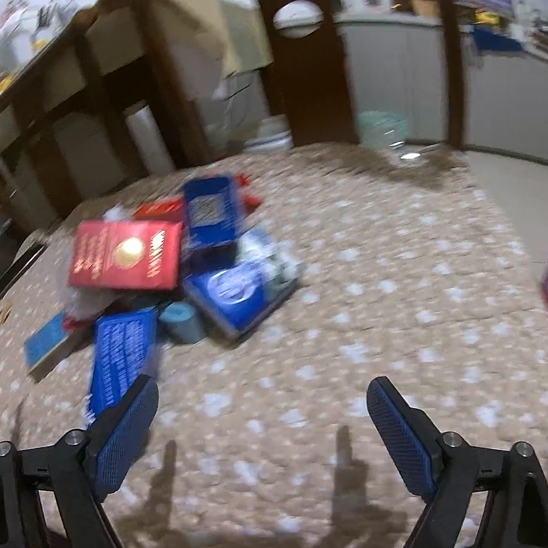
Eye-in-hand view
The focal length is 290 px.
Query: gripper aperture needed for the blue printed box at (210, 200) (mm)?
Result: About 36 millimetres.
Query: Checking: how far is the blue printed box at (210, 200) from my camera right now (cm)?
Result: That's 17.2 centimetres.
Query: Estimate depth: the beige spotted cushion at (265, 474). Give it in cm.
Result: Approximately 14.0 centimetres.
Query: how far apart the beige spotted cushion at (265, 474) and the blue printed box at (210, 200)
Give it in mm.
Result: 168 millimetres or so.
